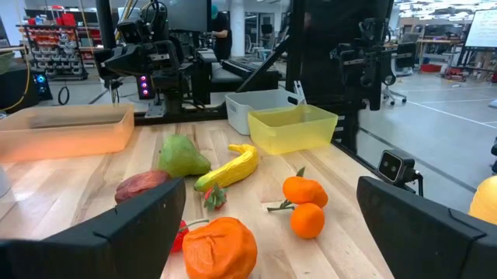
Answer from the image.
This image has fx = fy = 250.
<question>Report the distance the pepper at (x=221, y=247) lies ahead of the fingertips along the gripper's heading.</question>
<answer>Projected onto the approach axis, the distance from the fingertips to the pepper at (x=221, y=247) comes to 0.088 meters.</answer>
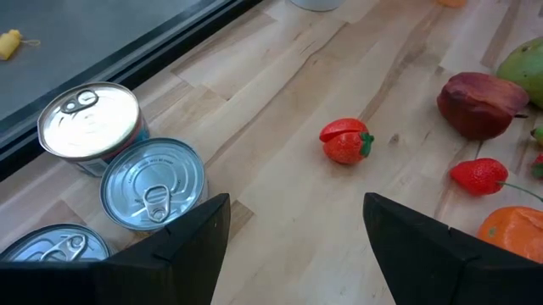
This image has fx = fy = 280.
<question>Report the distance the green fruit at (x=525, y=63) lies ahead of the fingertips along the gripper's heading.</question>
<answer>Projected onto the approach axis, the distance from the fingertips to the green fruit at (x=525, y=63) comes to 0.242 meters.</answer>
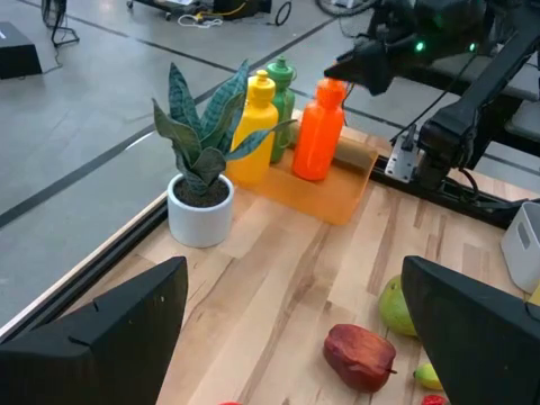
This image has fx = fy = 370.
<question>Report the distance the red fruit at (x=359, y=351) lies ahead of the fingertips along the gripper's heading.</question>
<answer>Projected onto the approach axis, the distance from the fingertips to the red fruit at (x=359, y=351) comes to 0.216 meters.</answer>
